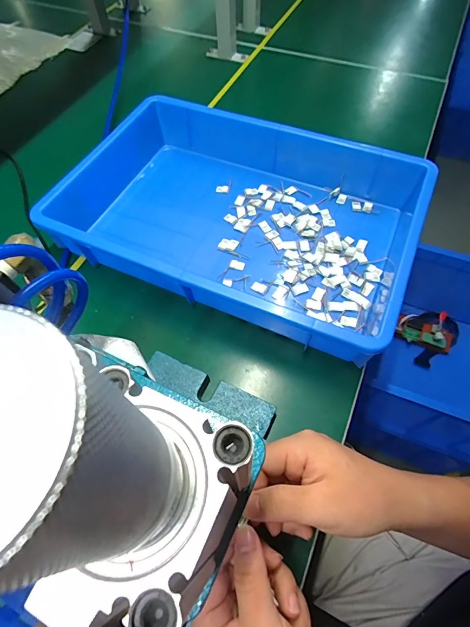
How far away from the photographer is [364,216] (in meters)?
0.495

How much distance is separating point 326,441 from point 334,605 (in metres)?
0.318

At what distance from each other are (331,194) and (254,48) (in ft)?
1.569

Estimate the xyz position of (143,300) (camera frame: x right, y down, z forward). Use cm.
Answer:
(-11.7, -1.6, 44.0)

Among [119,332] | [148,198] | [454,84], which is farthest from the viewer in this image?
[454,84]

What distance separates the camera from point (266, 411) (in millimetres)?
354

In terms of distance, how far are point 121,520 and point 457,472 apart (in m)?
1.148

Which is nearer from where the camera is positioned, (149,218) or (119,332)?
(119,332)

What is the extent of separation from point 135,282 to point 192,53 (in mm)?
621

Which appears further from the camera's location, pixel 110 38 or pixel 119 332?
pixel 110 38

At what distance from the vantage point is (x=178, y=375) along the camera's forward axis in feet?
1.230

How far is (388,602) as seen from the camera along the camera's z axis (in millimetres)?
399

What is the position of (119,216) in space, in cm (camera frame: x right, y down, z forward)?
(-17.2, -14.4, 51.5)

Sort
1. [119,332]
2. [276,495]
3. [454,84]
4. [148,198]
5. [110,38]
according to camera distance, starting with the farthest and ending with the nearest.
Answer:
[454,84], [110,38], [148,198], [119,332], [276,495]

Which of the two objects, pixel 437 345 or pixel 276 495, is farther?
pixel 437 345

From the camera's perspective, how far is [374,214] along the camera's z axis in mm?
496

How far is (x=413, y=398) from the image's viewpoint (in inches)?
26.45

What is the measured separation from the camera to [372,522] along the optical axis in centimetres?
23.8

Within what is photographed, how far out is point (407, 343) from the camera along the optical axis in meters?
0.945

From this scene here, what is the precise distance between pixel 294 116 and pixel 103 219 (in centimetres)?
77.1

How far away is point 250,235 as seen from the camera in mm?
478

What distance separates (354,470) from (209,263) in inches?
11.89

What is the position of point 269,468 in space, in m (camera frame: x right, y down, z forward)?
(0.027, 0.118, 0.264)
